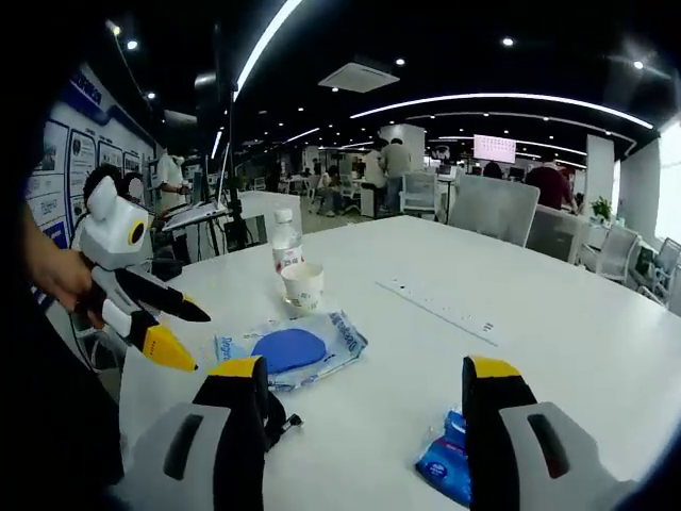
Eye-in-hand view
Measure the width of the paper cup at (301,297) from the image. Report lengths in centimeters. Round it.
6 centimeters
How far does the paper cup at (301,297) lie from the point of view of this shot in centimeters? Round it.
37 centimeters
